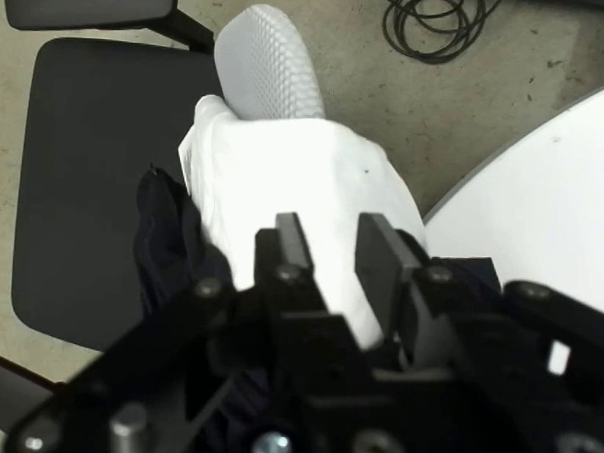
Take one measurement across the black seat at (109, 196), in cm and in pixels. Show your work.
True size ~ 48.2 cm
Edge pixels: (88, 346), (132, 43)
Size in the image = sqrt((132 - 88)**2 + (346 - 43)**2) = 306 px
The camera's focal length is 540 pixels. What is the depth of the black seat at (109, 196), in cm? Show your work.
Distance from the camera = focal length * true size / size in the image = 540 * 48.2 / 306 = 85.1 cm
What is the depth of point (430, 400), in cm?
9.2
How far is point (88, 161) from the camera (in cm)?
84.1
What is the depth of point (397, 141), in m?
1.21
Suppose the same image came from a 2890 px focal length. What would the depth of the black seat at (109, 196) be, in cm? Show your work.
Distance from the camera = focal length * true size / size in the image = 2890 * 48.2 / 306 = 455.2 cm
